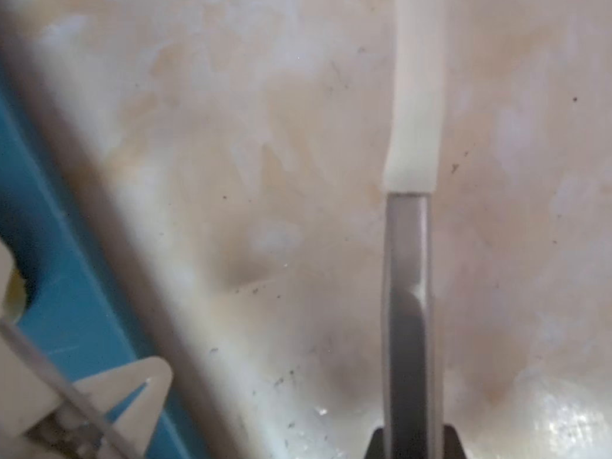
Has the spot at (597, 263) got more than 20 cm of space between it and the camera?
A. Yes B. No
B
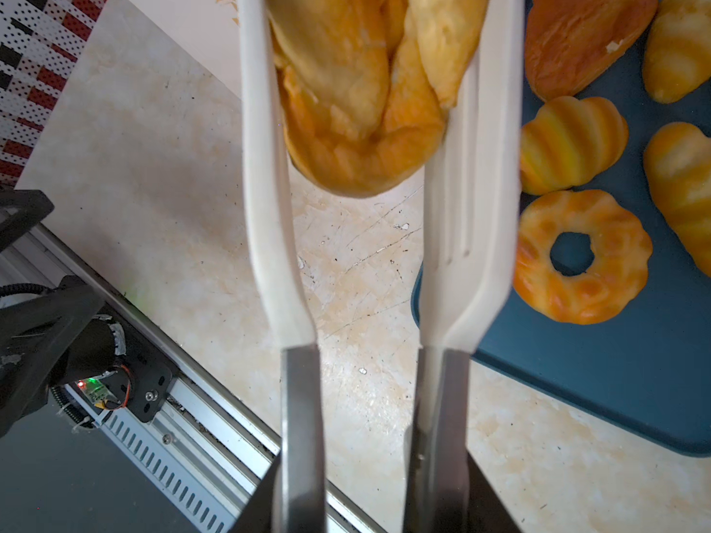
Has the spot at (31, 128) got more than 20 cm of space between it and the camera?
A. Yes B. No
A
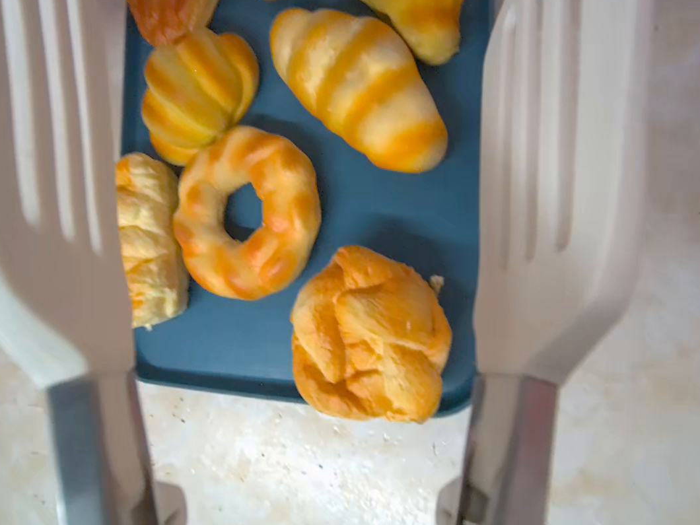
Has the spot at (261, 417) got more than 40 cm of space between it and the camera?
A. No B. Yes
A
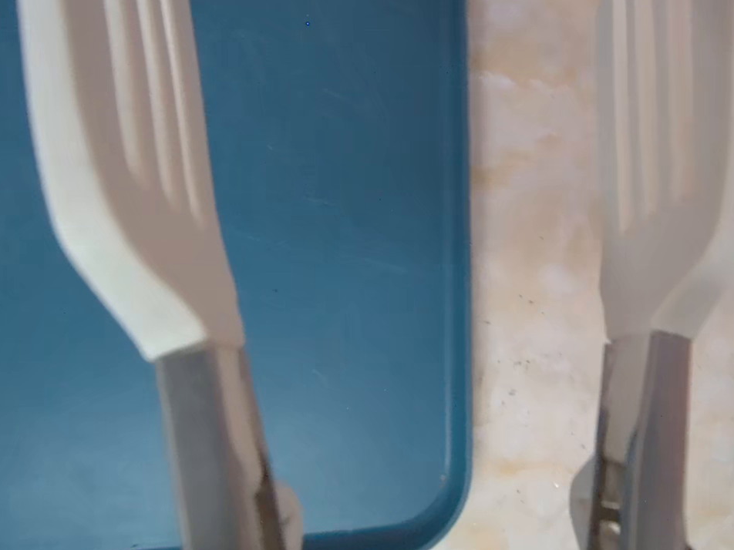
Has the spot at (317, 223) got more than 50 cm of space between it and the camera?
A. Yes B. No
B
